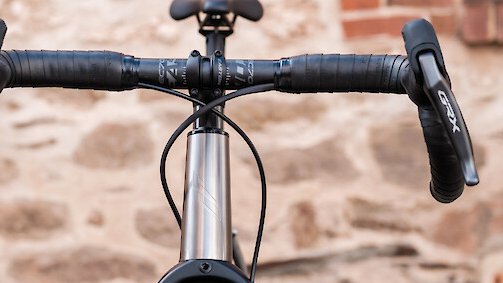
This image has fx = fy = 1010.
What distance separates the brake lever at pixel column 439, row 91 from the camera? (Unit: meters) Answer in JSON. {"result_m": 0.888}
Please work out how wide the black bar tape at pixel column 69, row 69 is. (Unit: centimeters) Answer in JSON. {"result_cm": 3.7}
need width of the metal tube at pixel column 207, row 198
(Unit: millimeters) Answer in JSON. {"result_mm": 45}
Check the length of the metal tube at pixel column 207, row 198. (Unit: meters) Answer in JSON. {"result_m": 0.129}
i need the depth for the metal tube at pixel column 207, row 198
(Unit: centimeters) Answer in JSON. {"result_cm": 100.9}
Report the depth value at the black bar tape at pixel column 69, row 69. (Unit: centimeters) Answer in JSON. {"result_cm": 103.8}
